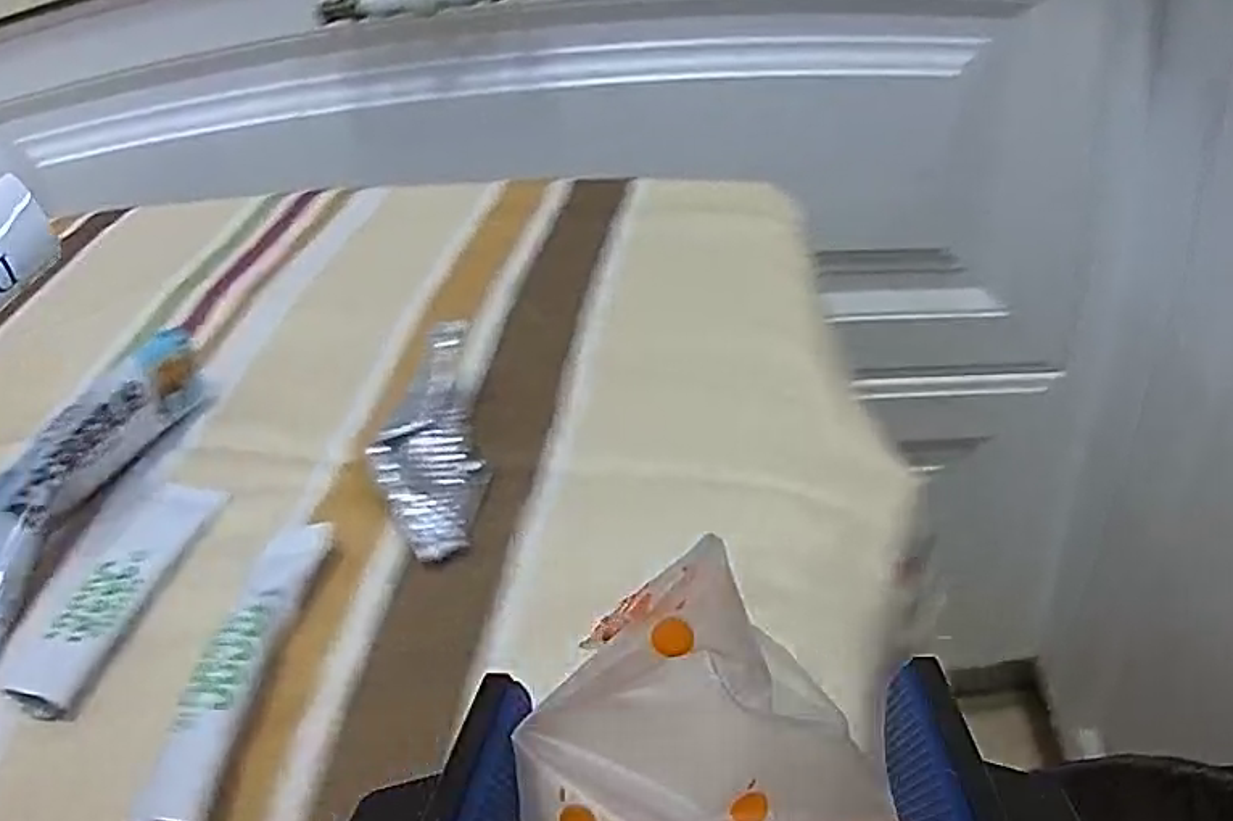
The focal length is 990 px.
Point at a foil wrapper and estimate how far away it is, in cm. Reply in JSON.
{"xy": [420, 457], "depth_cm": 25.9}
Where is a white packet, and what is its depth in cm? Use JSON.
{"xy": [171, 815], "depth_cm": 16.9}
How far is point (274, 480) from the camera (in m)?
0.272
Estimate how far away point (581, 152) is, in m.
0.547
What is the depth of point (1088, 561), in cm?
72.7
